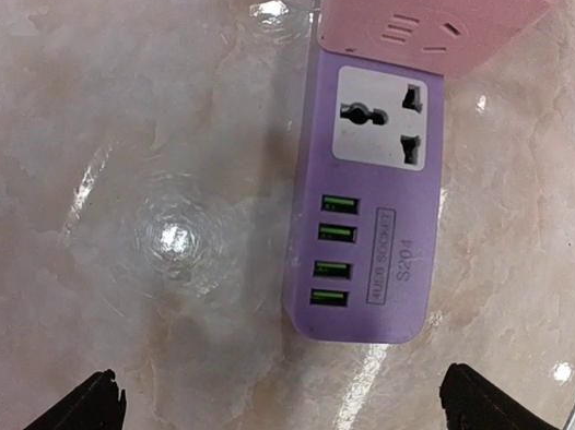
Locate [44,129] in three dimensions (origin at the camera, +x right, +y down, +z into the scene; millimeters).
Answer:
(-109, -38, 147)

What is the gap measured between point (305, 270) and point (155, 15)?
12.9 centimetres

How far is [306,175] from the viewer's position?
127 mm

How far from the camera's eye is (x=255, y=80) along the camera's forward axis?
15.6cm

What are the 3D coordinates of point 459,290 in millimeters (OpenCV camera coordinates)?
(78, 35, 161)

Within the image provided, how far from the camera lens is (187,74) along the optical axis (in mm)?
153

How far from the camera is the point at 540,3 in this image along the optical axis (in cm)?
7.3

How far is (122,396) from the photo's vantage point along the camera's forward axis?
0.484 ft

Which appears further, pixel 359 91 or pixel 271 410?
pixel 271 410

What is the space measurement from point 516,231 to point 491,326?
0.047 meters

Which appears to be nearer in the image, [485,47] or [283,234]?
[485,47]

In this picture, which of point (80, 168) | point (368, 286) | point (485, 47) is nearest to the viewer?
point (485, 47)

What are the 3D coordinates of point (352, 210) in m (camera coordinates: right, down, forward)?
(0.021, -0.002, 0.126)

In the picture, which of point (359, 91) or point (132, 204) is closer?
point (359, 91)

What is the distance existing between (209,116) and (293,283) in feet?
0.252

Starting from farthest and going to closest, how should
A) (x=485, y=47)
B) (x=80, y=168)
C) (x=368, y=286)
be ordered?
(x=80, y=168) → (x=368, y=286) → (x=485, y=47)

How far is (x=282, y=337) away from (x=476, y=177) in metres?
0.112

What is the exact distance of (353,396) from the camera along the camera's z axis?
0.512ft

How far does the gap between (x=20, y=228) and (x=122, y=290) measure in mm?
58

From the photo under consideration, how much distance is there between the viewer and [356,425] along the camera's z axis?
15.6cm

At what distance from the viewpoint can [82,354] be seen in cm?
14.6

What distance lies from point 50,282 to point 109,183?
5.2 cm

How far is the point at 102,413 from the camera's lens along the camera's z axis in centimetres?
8.3
